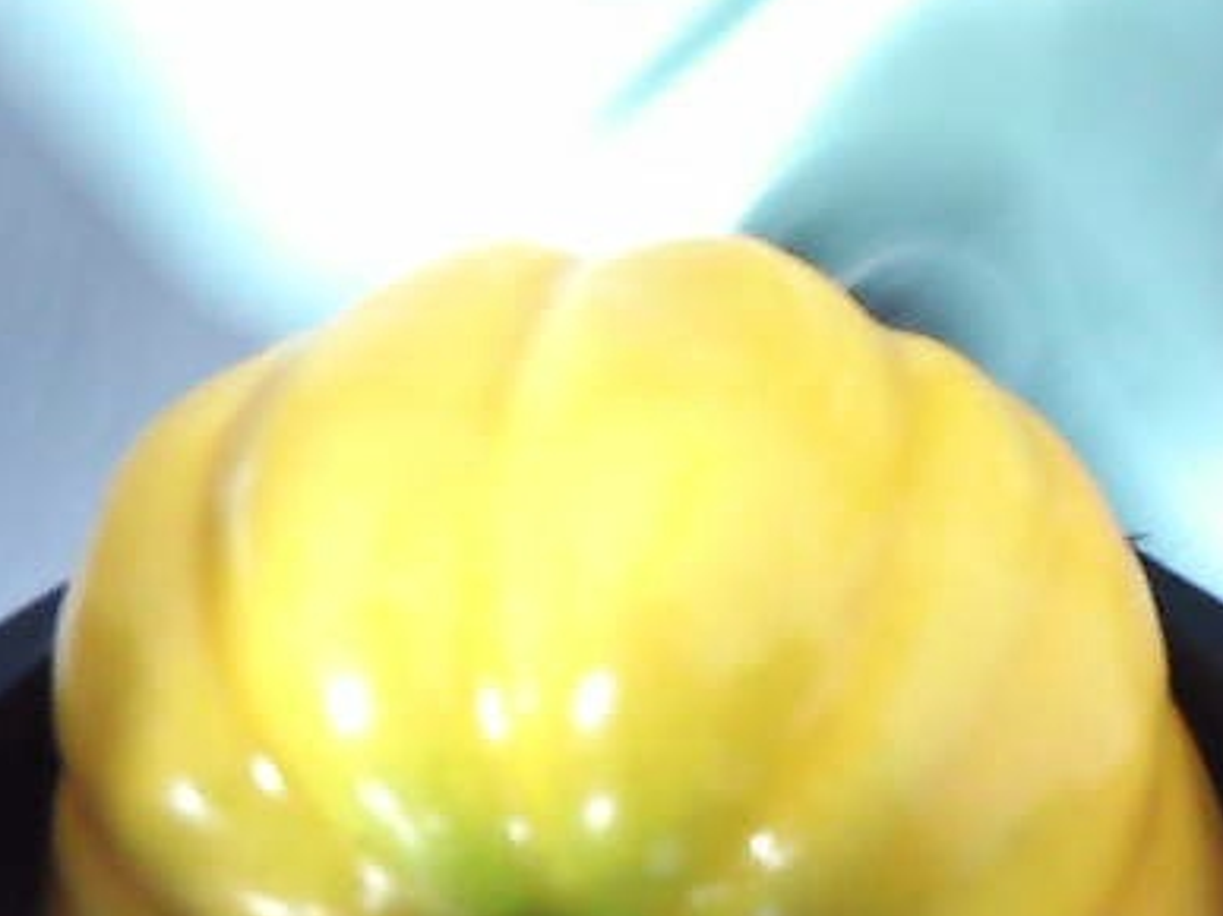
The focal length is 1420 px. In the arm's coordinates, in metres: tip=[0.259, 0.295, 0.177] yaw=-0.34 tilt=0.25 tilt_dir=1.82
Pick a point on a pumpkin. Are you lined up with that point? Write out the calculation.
Pumpkin: at (636, 658)
Spot straight below the gripper: (628, 596)
Offset right in the picture ≈ 0.006 m
Offset up in the picture ≈ 0.014 m, after correcting for the viewing angle (in raw pixels, the point is below the landing spot)
Picture right, in the arm's axes = (cos(yaw), sin(yaw)) = (cos(-0.34), sin(-0.34)) = (0.943, -0.333)
Picture up, in the arm's axes = (-sin(yaw), cos(yaw)) = (0.333, 0.943)
Move = offset right × picture right + offset up × picture up = 0.006 × (0.943, -0.333) + 0.014 × (0.333, 0.943) = (0.010, 0.011) m
New position = tip + move = (0.259, 0.295) + (0.010, 0.011) = (0.269, 0.306) m
Distance to move = √(0.010² + 0.011²) = 0.015 m
Lined up (within 0.02 m)? 0.015 < 0.02, so yes
